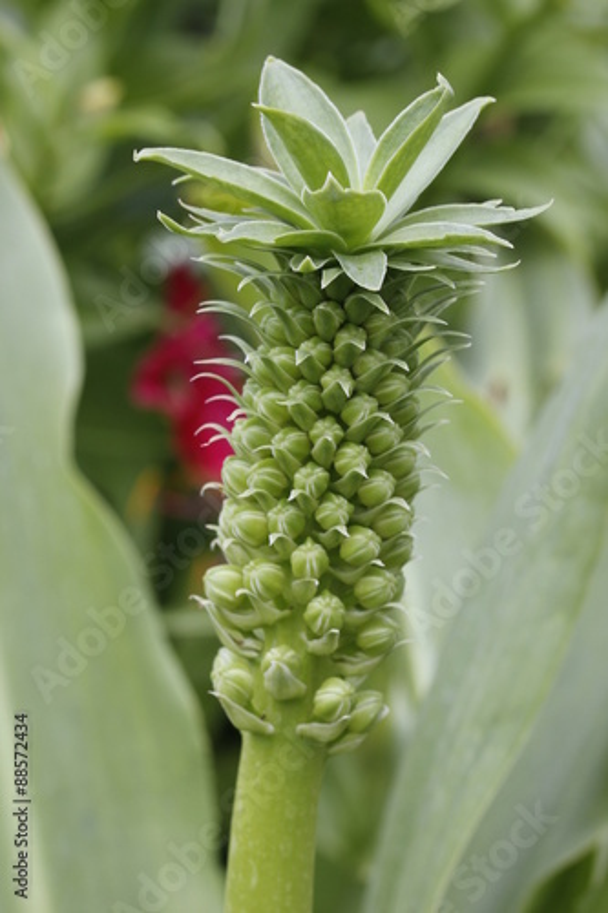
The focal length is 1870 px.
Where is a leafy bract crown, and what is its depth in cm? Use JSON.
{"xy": [347, 185], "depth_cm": 36.8}
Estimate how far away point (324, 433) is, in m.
0.367
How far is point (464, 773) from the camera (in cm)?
44.9
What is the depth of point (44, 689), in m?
0.506
